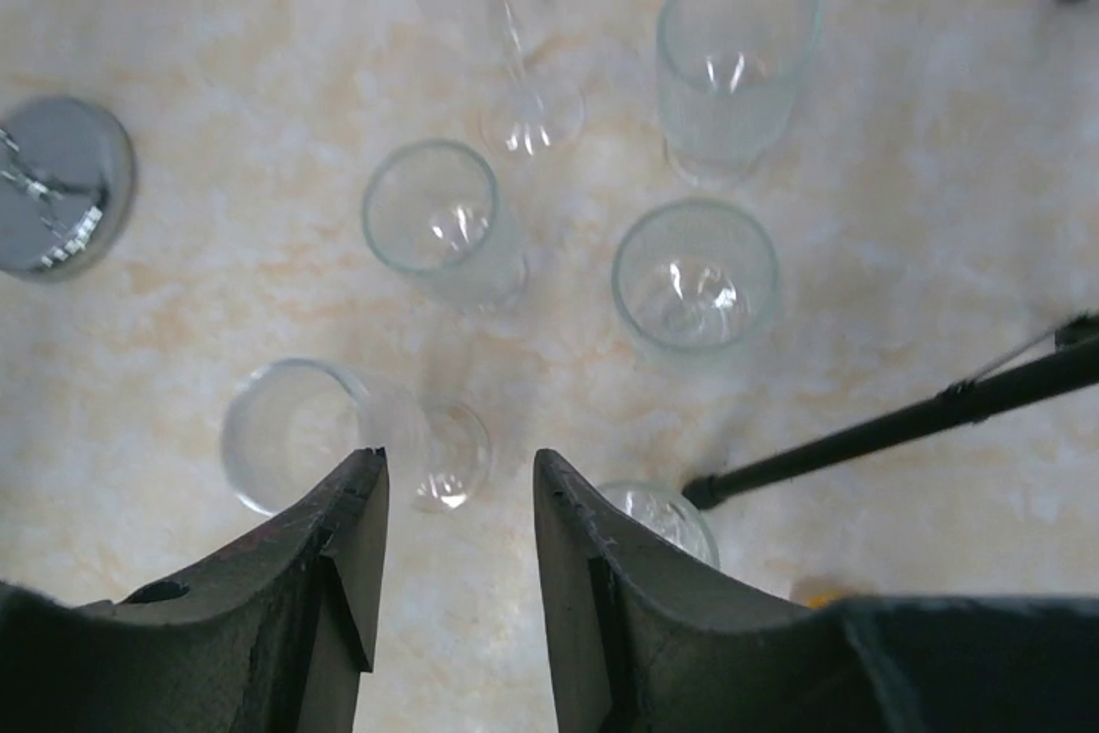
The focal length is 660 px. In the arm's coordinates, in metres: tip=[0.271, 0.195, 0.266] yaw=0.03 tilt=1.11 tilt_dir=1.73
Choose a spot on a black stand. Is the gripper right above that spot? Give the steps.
Black stand: at (1081, 365)
Spot straight below the gripper: (571, 500)
Gap right in the picture ≈ 0.169 m
Gap up in the picture ≈ 0.032 m
Picture right, in the arm's axes = (cos(yaw), sin(yaw)) = (cos(0.03), sin(0.03)) = (1.000, 0.030)
Picture up, in the arm's axes = (-sin(yaw), cos(yaw)) = (-0.030, 1.000)
Move = gap right * picture right + gap up * picture up = 0.169 * (1.000, 0.030) + 0.032 * (-0.030, 1.000) = (0.168, 0.037) m
Goal = tip + move = (0.271, 0.195) + (0.168, 0.037) = (0.439, 0.232) m
Distance to move = sqrt(0.168^2 + 0.037^2) = 0.172 m
Lined up (within 0.02 m)? 0.172 >= 0.02, so no
